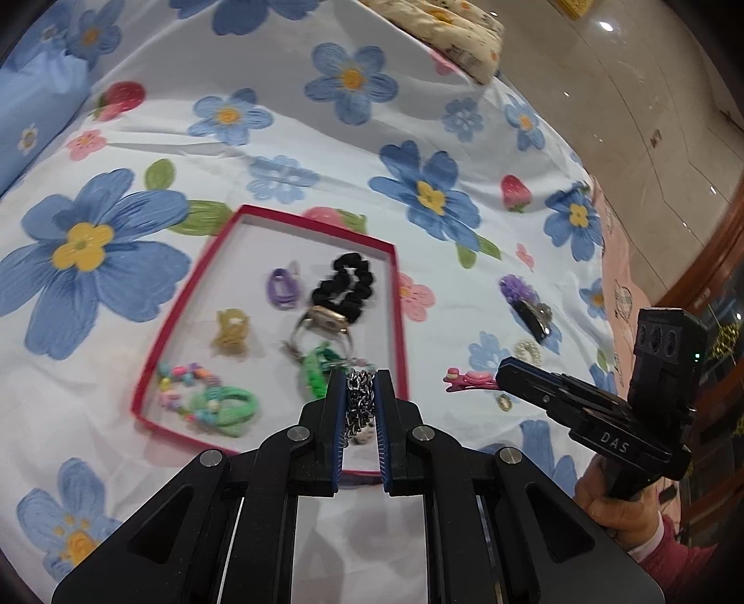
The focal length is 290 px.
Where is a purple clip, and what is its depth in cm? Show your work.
Pixel: (282, 291)
Edges: (266, 292), (301, 285)
Size in pixels = √((301 - 266)² + (292 - 285)²) = 36 px
Physical size ≈ 3.8 cm
Depth = focal length · physical size / size in pixels = 290 · 3.8 / 36 = 30.6 cm
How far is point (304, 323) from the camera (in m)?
0.284
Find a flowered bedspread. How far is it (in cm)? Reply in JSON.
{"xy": [279, 116], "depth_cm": 41.9}
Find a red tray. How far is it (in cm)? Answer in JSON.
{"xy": [396, 327], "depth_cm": 29.6}
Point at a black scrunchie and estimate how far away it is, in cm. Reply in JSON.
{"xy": [347, 288], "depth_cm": 31.8}
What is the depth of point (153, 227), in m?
0.261
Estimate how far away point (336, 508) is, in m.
0.155
